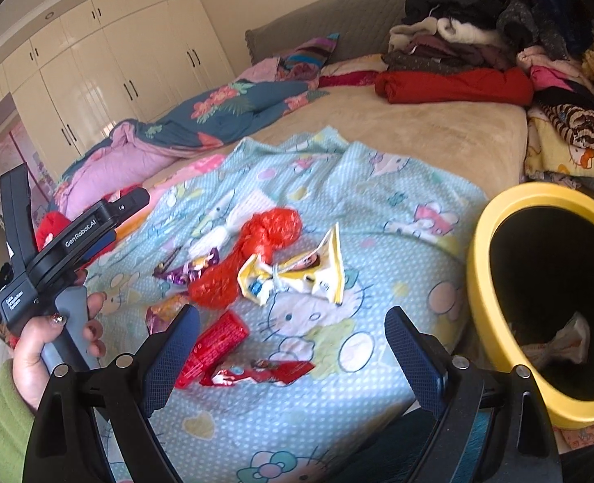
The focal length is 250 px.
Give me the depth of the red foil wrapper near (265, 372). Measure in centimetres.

18.6 cm

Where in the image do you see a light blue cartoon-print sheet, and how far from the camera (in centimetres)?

(397, 235), 25.4 cm

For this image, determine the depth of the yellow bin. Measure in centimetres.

14.2 cm

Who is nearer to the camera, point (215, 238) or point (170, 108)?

point (215, 238)

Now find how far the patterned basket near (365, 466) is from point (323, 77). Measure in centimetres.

I can't find the patterned basket in this picture.

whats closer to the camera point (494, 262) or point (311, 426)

point (311, 426)

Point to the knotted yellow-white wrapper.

(294, 276)

